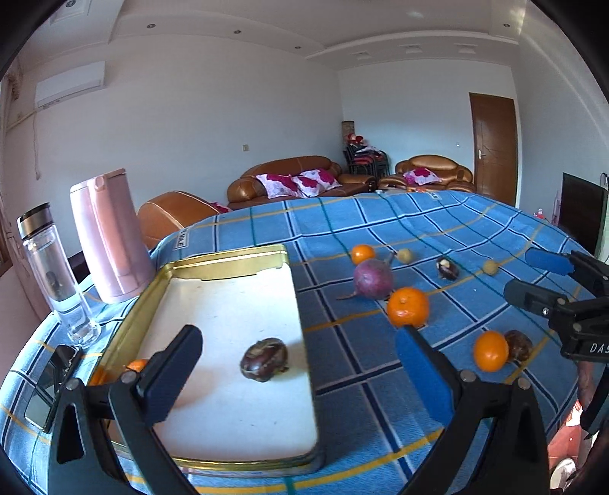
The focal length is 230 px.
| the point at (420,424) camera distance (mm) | 124 |
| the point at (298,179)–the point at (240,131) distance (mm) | 998 |
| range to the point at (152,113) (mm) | 1714 |
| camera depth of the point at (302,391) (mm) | 167 |
